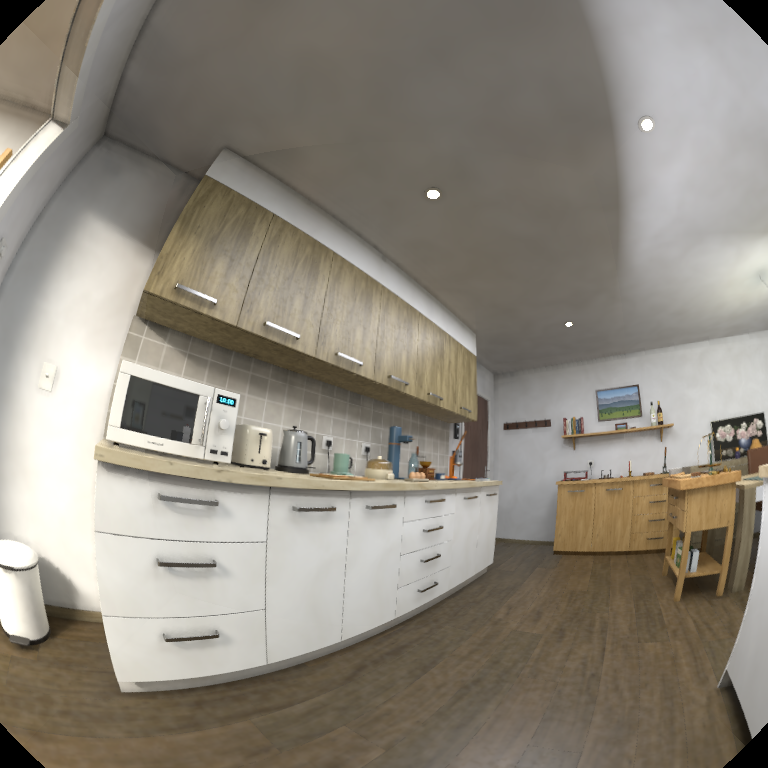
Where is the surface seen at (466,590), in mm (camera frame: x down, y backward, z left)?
(1635, -2006, -653)

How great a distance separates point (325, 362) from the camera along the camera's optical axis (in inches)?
63.72

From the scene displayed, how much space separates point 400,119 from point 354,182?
490mm

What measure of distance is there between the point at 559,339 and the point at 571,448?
4.742ft

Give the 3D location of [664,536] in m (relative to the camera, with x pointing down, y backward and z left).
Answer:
(1.592, -1.981, -2.928)

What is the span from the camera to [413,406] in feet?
8.213

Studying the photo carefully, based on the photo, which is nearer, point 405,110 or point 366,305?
point 405,110

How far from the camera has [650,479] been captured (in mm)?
2289

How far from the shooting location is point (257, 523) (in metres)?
0.933

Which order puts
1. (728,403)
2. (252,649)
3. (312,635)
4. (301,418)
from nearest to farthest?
(252,649), (312,635), (301,418), (728,403)

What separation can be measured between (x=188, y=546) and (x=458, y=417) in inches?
98.20

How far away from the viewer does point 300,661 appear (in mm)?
947

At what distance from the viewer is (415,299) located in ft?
7.803

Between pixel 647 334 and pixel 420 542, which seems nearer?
pixel 420 542

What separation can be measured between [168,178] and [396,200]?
1395 mm

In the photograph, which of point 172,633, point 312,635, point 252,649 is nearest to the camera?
point 172,633

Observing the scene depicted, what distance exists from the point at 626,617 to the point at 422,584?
4.494 feet

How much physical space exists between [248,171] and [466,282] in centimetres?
180.2

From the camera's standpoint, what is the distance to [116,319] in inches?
40.76

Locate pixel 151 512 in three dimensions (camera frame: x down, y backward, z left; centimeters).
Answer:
(37.5, -66.7, 67.9)

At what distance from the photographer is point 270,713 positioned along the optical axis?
57.2 cm

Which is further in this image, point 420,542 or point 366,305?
point 366,305

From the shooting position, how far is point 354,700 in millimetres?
730
